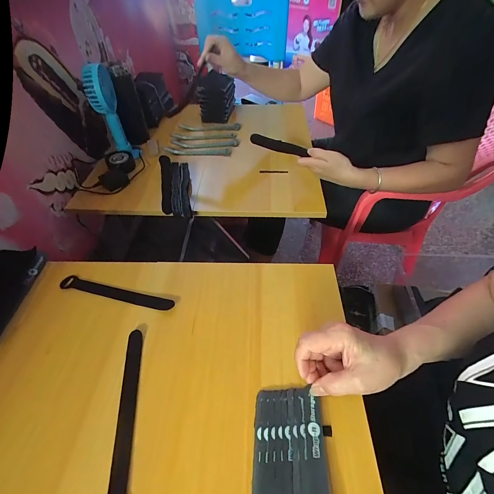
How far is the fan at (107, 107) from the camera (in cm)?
67.3
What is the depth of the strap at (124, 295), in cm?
41.4
